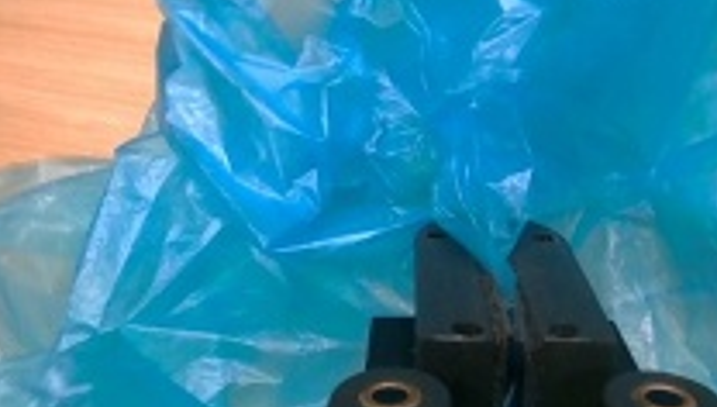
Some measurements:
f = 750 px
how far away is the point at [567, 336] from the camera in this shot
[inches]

3.0 inches

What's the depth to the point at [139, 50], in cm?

15.8 centimeters

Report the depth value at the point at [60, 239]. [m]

0.116 meters

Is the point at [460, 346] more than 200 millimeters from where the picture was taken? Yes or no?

no

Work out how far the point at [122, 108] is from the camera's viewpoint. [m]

0.147 meters

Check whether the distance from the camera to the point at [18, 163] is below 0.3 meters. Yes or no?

yes

